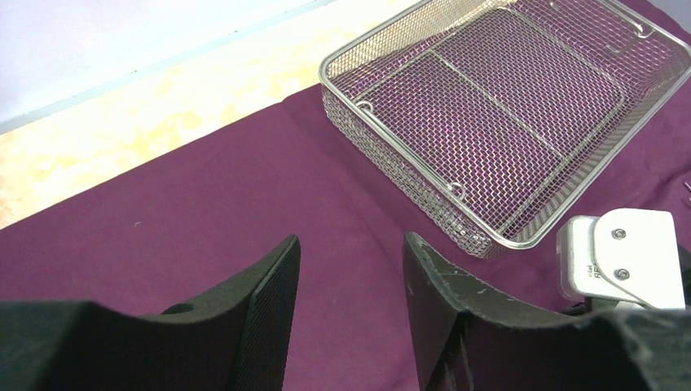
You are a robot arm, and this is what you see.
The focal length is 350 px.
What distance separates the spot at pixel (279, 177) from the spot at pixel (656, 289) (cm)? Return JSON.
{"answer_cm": 29.5}

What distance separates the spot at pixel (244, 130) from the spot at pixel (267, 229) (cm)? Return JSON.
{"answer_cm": 11.6}

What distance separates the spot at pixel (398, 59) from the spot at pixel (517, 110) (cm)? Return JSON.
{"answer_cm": 15.4}

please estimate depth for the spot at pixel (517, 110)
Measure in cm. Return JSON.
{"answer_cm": 41.3}

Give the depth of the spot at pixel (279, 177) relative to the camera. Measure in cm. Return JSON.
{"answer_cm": 35.5}

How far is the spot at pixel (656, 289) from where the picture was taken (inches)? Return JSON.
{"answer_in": 6.3}

